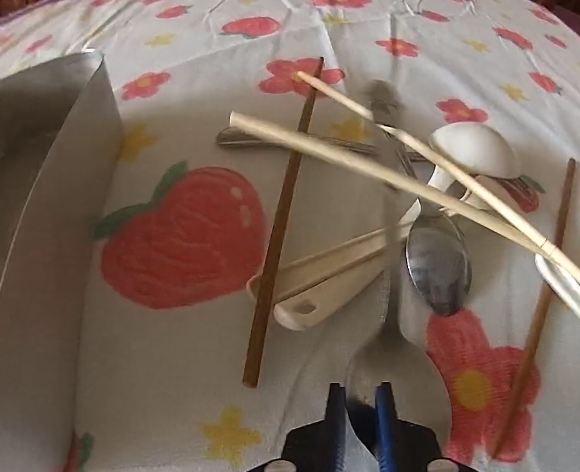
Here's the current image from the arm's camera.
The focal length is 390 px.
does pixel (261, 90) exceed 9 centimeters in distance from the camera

Yes.

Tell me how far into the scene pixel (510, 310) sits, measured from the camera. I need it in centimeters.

14.6 centimeters, roughly.

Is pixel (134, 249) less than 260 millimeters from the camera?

Yes.

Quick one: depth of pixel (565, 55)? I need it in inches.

13.3 inches from the camera.

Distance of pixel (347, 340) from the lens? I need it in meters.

Around 0.140 meters.

